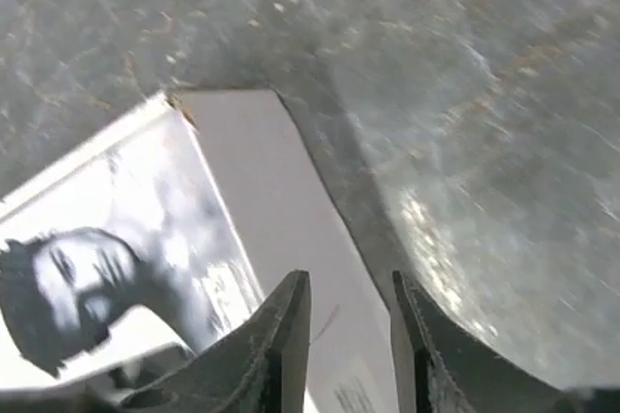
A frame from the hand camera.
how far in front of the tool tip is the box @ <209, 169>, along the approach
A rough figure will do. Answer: 51 millimeters
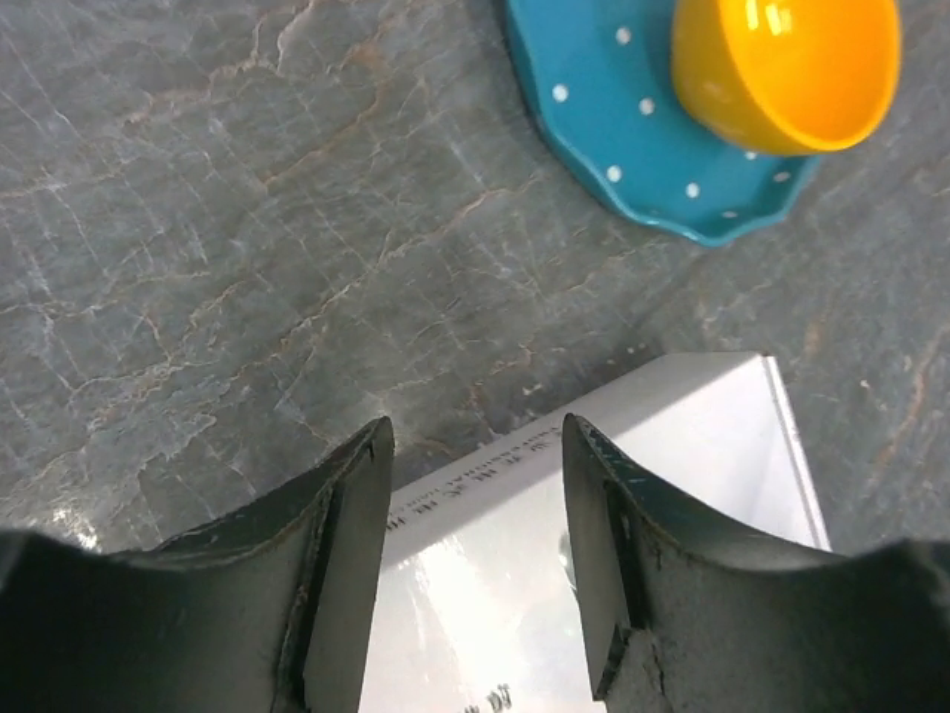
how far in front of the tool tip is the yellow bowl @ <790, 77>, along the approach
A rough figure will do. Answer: 198 millimeters
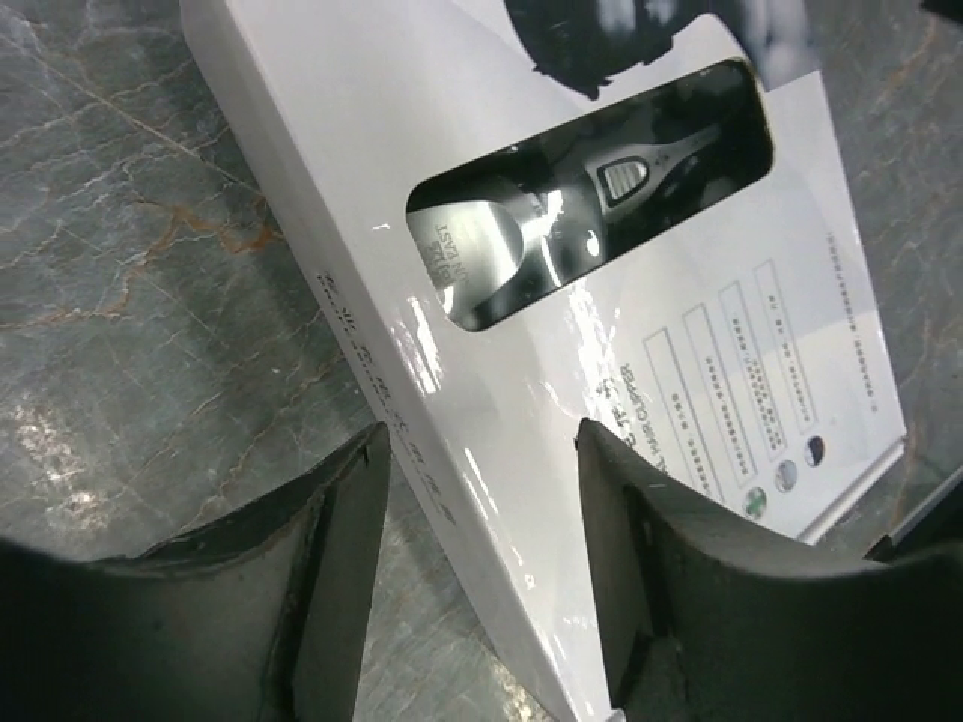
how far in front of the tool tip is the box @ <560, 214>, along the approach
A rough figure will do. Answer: 70 millimeters
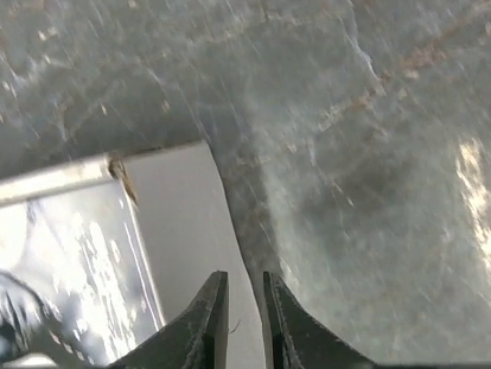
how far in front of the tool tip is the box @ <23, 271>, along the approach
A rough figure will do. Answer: 9 millimeters
